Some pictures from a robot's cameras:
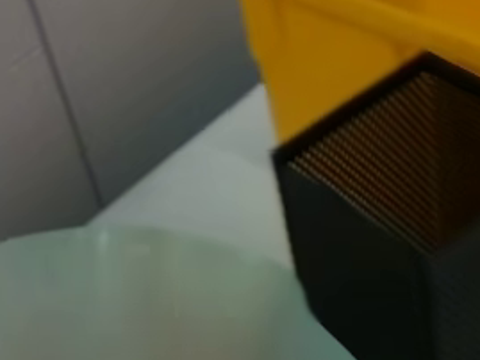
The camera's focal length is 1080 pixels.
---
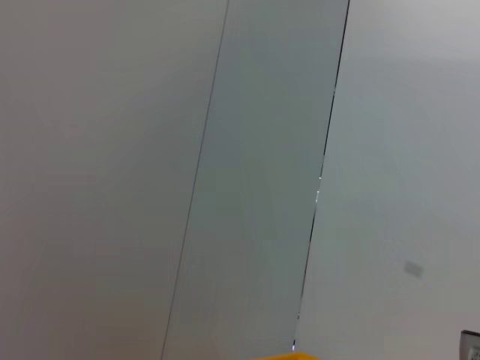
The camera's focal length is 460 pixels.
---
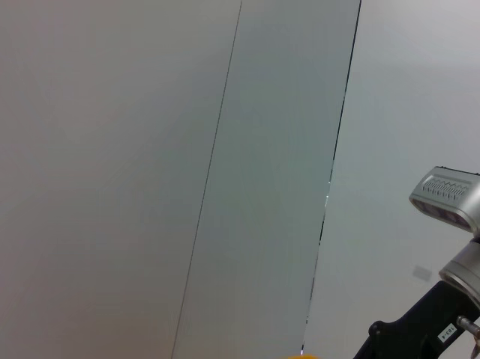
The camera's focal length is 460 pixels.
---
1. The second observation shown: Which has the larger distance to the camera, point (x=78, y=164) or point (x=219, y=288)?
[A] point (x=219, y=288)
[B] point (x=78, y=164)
[A] point (x=219, y=288)
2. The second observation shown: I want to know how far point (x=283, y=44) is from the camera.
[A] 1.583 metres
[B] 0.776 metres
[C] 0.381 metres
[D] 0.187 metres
[B] 0.776 metres
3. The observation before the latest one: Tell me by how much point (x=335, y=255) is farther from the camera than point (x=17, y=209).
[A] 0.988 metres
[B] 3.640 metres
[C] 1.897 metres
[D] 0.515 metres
[D] 0.515 metres
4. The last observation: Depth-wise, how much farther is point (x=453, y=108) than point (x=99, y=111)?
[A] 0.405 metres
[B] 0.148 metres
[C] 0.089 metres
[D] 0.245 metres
[A] 0.405 metres
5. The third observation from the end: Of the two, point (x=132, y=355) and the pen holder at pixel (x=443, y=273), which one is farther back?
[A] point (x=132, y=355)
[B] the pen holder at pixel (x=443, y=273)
[A] point (x=132, y=355)
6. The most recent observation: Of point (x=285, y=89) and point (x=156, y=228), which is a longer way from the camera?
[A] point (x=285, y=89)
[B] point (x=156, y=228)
[A] point (x=285, y=89)
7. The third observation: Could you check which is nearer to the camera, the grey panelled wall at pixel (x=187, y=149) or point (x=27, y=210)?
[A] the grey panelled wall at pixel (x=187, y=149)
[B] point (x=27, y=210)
[B] point (x=27, y=210)
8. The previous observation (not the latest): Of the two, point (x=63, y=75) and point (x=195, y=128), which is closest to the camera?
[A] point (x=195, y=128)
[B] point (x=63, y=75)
[B] point (x=63, y=75)
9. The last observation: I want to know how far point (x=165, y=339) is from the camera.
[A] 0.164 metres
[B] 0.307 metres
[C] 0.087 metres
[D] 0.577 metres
[D] 0.577 metres
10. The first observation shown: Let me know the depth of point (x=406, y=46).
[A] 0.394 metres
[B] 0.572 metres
[A] 0.394 metres
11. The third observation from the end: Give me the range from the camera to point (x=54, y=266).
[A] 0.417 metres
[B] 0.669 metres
[A] 0.417 metres
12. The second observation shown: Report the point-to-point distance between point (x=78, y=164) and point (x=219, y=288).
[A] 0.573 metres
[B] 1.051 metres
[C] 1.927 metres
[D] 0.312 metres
[D] 0.312 metres
